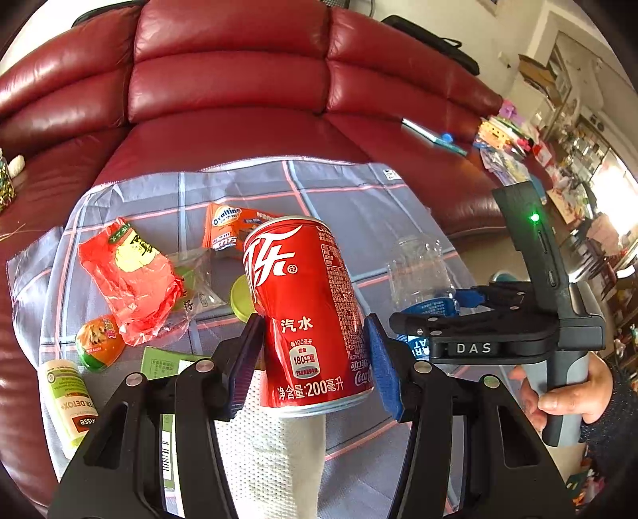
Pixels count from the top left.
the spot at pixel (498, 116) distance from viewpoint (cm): 102
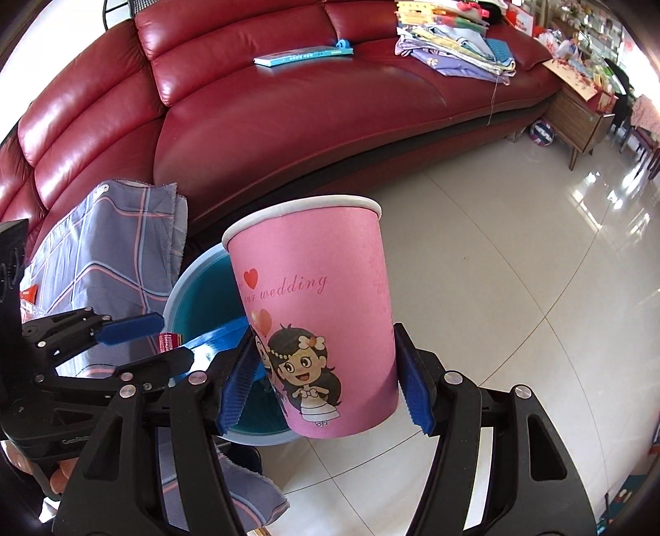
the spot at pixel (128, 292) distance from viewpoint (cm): 31
